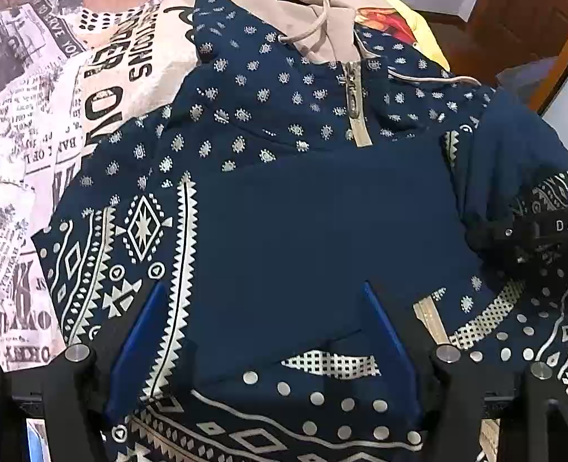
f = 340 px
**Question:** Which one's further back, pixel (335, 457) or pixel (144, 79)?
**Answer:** pixel (144, 79)

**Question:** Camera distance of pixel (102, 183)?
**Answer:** 24.2 cm

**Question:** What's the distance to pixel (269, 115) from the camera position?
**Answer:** 25.7 cm

